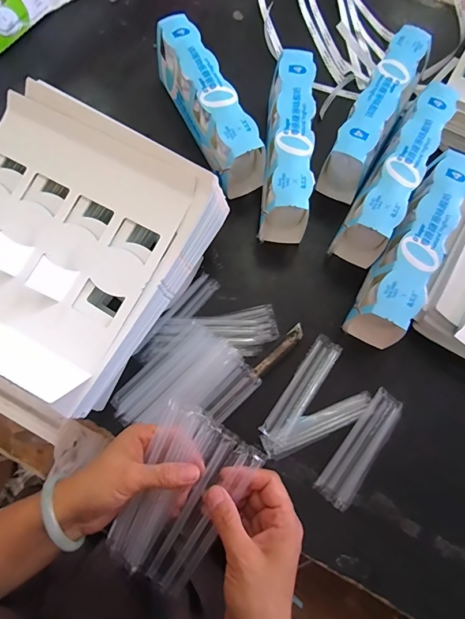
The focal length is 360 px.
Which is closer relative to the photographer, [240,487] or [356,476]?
[240,487]

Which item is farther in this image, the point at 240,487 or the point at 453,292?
the point at 453,292

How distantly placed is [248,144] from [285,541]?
1.495 feet

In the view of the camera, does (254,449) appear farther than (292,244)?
No

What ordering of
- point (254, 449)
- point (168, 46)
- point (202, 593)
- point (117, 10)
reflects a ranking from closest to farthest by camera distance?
1. point (254, 449)
2. point (202, 593)
3. point (168, 46)
4. point (117, 10)

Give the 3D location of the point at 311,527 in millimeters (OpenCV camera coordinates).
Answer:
(116, 322, 537)

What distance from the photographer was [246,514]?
33.1 cm

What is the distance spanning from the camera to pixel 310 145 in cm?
49.9

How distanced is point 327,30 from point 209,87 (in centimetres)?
34.0

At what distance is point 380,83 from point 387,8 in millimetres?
320

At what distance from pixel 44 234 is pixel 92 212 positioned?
0.062 metres

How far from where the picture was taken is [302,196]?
47.8 cm

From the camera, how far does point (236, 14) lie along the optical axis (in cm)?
68.7

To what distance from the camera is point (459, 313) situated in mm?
470

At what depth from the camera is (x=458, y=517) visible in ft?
1.486

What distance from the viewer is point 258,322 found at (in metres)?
0.514

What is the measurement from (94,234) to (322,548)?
1.711 ft

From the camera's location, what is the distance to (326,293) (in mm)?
538

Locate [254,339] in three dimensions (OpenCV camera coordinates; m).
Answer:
(0.031, 0.043, 0.513)

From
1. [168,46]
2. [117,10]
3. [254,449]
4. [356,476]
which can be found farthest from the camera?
[117,10]

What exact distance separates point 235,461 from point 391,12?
855 millimetres

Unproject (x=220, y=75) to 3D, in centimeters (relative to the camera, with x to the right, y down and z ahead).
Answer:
(-1.8, -33.5, 52.2)

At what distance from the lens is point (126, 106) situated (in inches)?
24.42
